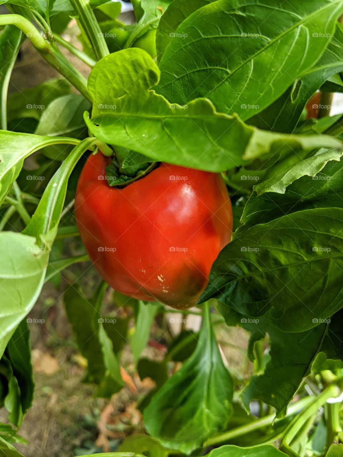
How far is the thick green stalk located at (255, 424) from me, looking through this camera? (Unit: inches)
15.6in.

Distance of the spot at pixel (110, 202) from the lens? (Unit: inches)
12.0in.

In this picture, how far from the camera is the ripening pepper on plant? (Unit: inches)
11.8in.

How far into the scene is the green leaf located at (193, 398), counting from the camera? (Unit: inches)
15.2in.

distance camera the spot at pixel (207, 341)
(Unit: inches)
16.5in.

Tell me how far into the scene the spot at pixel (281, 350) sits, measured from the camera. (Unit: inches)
13.5in.

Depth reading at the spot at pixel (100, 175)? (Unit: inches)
12.4in.

